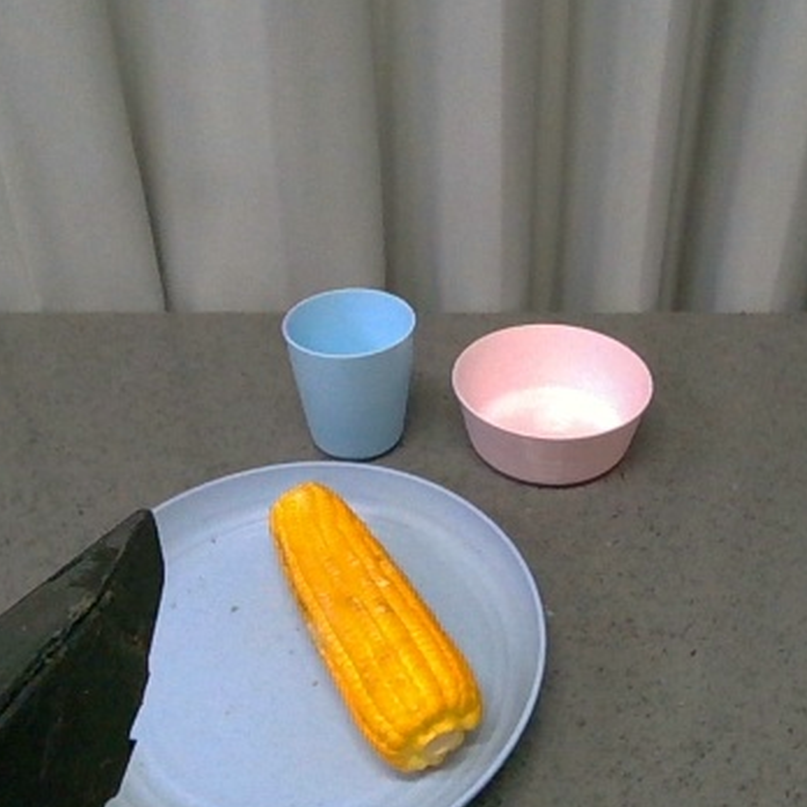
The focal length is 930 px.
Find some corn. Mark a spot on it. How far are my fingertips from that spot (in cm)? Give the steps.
Where the fingertips would meet: at (518, 534), depth ≈ 10.0 cm
Corn: at (406, 685), depth ≈ 36.2 cm
Forward = object depth − fingertip depth = 36.2 − 10.0 = 26.2 cm
Right of the fingertips ≈ -2.3 cm
Down from the fingertips ≈ 11.8 cm
Total distance = √(forward² + right² + down²) = √(26.2² + (-2.3)² + 11.8²) = 28.8 cm
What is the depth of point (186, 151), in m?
0.66
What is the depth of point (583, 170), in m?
0.69
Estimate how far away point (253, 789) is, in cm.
37.1
